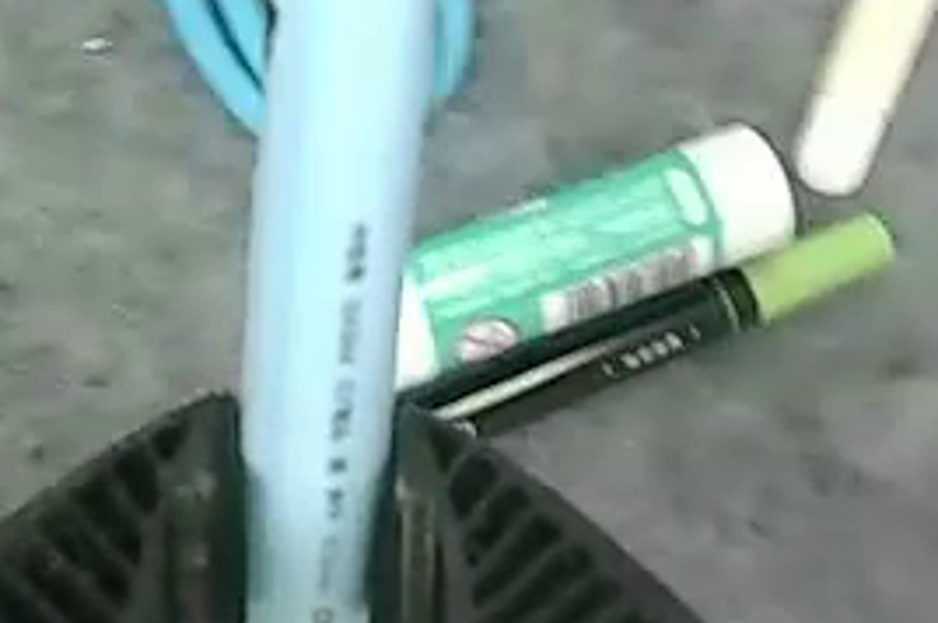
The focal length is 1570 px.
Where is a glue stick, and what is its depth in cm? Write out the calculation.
Position in the image: (708, 204)
Endpoints: (560, 193), (605, 311)
Span in pixels = sqrt((605 - 560)^2 + (311 - 193)^2) = 126 px
Physical span ≈ 1.9 cm
Depth = focal length * physical span / span in pixels = 1570 * 1.9 / 126 = 23.7 cm
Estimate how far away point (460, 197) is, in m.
0.25
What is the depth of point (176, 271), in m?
0.24
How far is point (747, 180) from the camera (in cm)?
24.0
